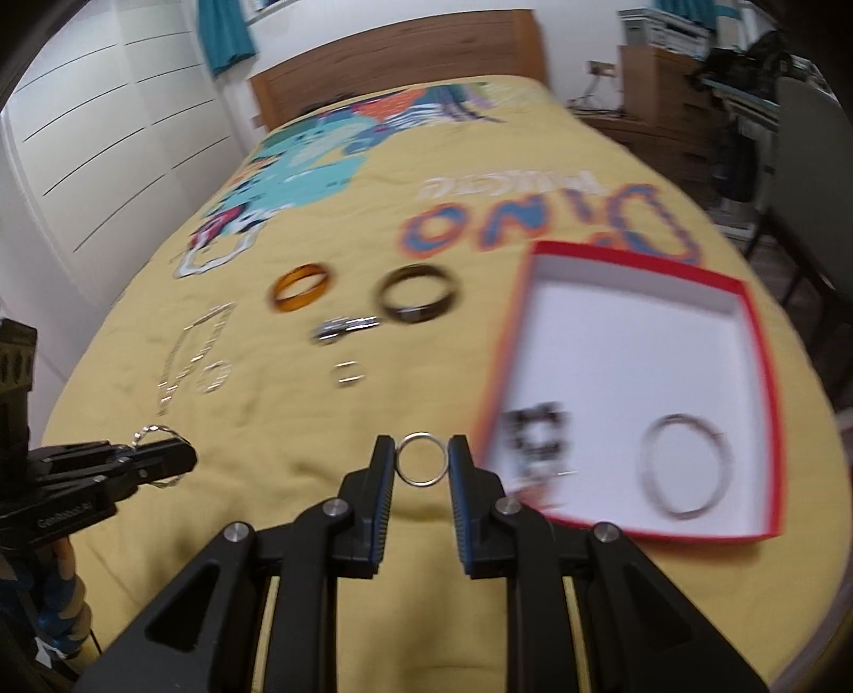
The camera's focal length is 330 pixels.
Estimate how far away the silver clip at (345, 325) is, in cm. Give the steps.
Real size: about 5.9 cm
Edge pixels: (312, 338), (372, 316)
Size in the image = sqrt((372 - 312)^2 + (338 - 316)^2) = 64 px
Depth = focal length * real size / size in the image = 330 * 5.9 / 64 = 30.4 cm
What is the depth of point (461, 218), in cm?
36.5
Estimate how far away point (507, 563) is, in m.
0.07
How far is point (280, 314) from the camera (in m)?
0.32
